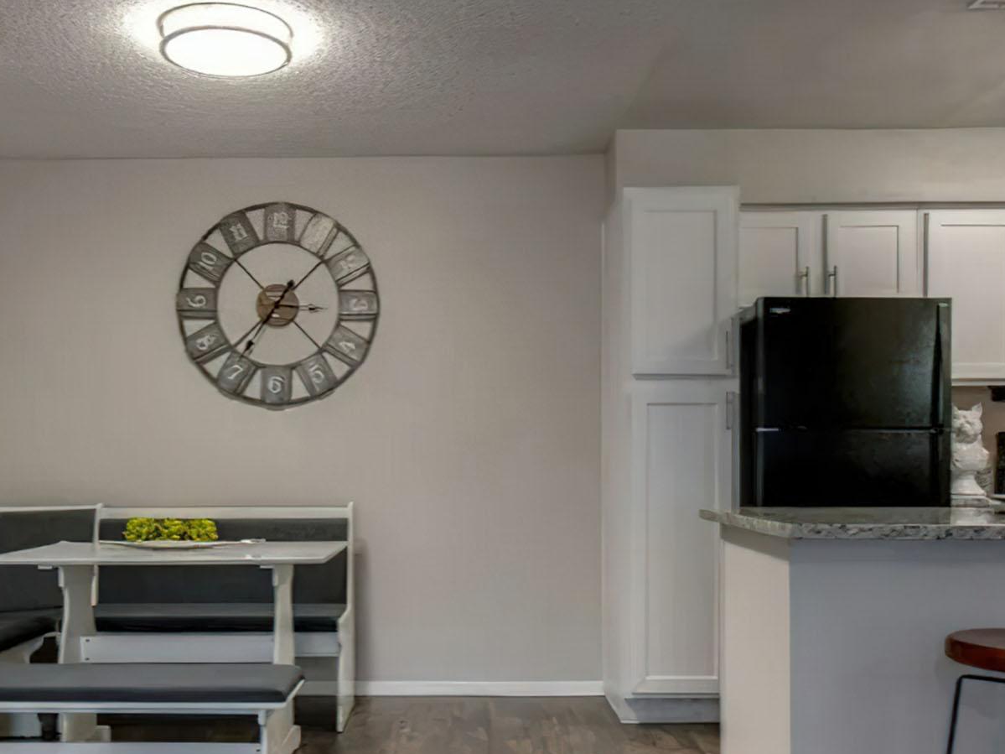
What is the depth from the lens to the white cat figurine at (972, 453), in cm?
457.0
